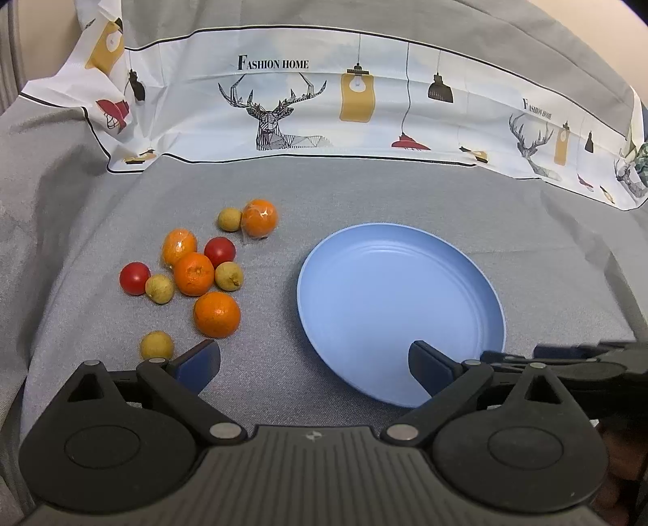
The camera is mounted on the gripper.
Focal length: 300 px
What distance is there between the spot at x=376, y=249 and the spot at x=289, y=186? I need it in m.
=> 0.151
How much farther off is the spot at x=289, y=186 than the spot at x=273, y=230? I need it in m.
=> 0.053
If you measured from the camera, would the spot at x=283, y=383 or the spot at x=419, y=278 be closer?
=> spot at x=283, y=383
